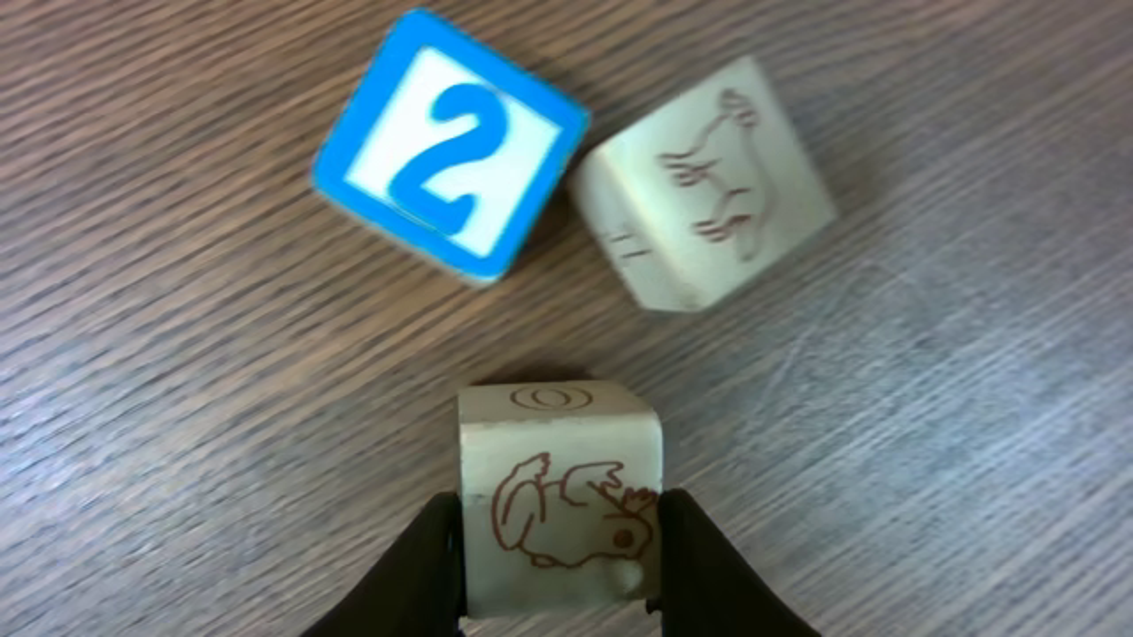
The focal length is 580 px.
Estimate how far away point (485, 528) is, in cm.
8.2
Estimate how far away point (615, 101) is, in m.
0.12
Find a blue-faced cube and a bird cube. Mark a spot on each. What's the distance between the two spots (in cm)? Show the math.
Blue-faced cube: at (454, 138), depth ≈ 8.1 cm
Bird cube: at (698, 193), depth ≈ 8.8 cm
Gap in the image plane ≈ 3.6 cm
Depth gap = 8.8 − 8.1 = 0.7 cm
Straight-line distance = √(gap in the image plane² + depth gap²) = √(3.6² + 0.7²) = 3.7 cm
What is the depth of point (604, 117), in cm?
11.5
